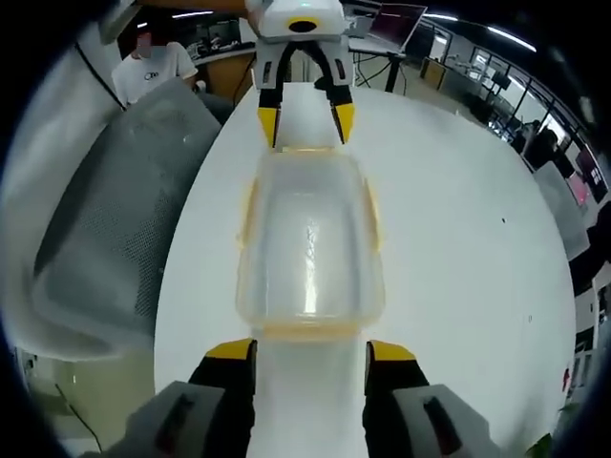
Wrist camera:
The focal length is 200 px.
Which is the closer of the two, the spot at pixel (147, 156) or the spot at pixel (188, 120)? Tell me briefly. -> The spot at pixel (147, 156) sits closer.
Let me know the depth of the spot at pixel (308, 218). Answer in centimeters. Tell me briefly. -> I'd estimate 25.0 cm.
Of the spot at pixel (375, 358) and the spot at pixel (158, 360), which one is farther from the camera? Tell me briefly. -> The more distant is the spot at pixel (158, 360).
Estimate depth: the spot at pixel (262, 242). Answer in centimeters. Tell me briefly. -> It's about 23.4 cm away.
